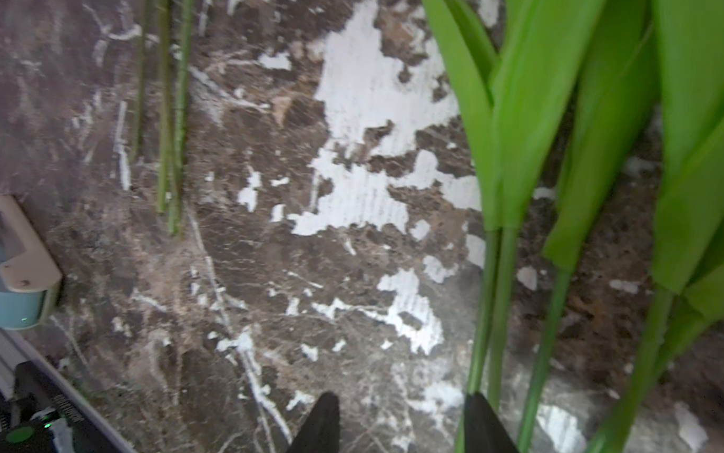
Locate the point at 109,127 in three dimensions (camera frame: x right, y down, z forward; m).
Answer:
(-0.193, -0.072, 0.292)

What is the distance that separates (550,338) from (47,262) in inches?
16.33

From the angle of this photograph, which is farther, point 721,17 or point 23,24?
point 23,24

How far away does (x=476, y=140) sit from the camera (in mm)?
126

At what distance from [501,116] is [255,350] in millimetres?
179

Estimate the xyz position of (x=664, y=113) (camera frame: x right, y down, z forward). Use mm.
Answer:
(76, -27, 80)

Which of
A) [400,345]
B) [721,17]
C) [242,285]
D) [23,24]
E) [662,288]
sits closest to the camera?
[721,17]

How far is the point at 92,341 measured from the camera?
322mm

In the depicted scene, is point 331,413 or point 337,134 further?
point 337,134

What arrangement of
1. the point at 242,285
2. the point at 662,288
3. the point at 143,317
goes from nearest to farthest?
the point at 662,288 < the point at 242,285 < the point at 143,317

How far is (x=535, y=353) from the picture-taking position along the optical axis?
0.424 ft

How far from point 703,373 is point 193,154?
267 millimetres

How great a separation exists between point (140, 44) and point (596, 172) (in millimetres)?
297

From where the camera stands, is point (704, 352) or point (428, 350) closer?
point (704, 352)

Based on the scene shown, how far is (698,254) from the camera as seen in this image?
8.4cm

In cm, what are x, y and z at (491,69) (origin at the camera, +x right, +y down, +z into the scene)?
(4.8, -5.4, 12.4)

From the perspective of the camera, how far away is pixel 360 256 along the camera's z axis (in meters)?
0.17

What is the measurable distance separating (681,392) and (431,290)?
0.09 meters

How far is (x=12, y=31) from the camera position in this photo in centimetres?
38.5

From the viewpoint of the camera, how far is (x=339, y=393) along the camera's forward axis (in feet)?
0.60

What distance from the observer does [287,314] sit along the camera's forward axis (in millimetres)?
199

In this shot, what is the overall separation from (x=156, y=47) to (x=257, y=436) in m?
0.24

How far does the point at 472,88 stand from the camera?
12.5 cm
